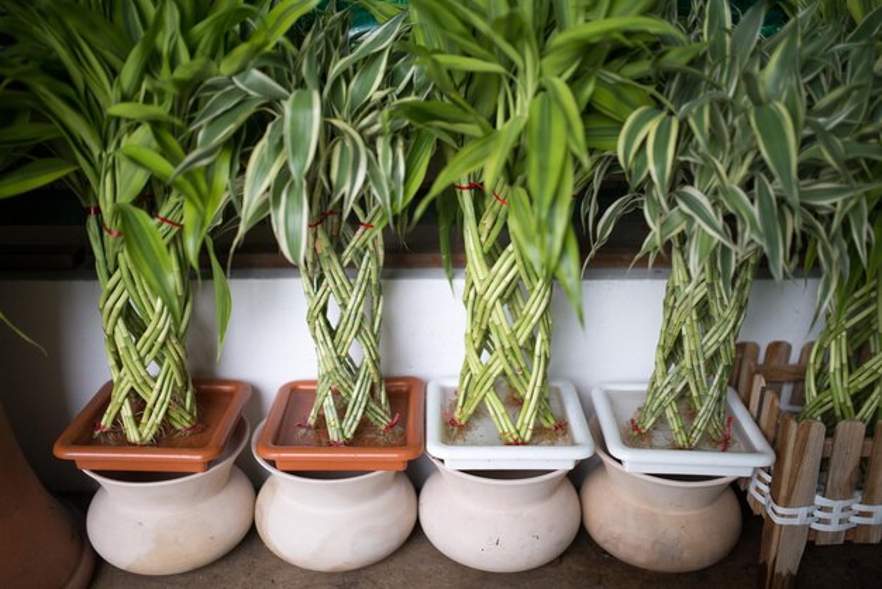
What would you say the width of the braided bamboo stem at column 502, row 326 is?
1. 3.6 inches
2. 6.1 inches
1
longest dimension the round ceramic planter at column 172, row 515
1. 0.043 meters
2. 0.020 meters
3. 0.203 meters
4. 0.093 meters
3
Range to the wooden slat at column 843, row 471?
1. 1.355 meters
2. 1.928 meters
1
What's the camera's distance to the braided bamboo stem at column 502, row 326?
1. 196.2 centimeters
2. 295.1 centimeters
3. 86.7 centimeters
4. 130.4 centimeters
4
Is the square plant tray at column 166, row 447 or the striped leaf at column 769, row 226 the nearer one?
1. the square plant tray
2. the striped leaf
2
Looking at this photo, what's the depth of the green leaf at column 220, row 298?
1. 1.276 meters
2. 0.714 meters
1
